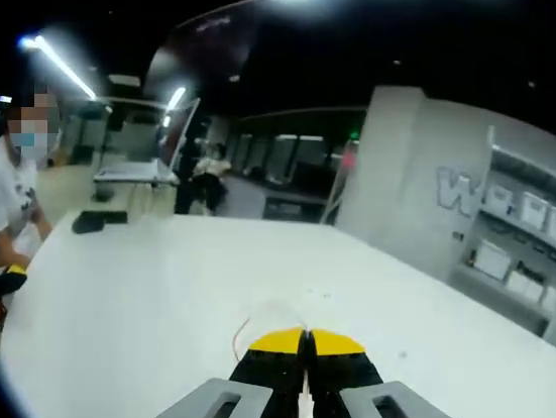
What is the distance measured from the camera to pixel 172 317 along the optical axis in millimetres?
248

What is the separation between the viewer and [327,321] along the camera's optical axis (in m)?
0.326

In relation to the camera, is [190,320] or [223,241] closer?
[190,320]

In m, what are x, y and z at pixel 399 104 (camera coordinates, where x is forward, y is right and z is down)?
(2.289, 1.556, -1.457)

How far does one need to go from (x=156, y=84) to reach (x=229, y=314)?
2.772 feet

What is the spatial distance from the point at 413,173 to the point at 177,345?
110.45 inches

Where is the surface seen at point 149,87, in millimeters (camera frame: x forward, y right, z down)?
(662, -539, -513)

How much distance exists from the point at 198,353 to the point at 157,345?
53 millimetres

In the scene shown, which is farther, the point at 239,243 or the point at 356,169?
the point at 356,169

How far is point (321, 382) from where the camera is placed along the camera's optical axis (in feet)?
0.175

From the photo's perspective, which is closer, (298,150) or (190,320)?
(190,320)

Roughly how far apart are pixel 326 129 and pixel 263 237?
311.9 centimetres

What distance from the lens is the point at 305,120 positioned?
3.661 meters

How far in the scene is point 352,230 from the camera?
2.663m

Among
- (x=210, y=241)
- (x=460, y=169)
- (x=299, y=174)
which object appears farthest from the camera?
(x=299, y=174)

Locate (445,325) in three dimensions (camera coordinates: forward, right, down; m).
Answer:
(0.342, 0.403, 0.276)

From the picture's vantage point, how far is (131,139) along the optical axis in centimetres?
306.1

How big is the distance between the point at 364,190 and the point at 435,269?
4.386 ft

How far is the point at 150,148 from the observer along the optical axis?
3.453m

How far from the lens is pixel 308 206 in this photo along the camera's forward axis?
2638 mm

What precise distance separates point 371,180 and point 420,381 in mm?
2619

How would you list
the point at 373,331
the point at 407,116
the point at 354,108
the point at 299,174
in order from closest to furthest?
the point at 373,331 → the point at 407,116 → the point at 354,108 → the point at 299,174

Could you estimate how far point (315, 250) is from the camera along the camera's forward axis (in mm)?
671
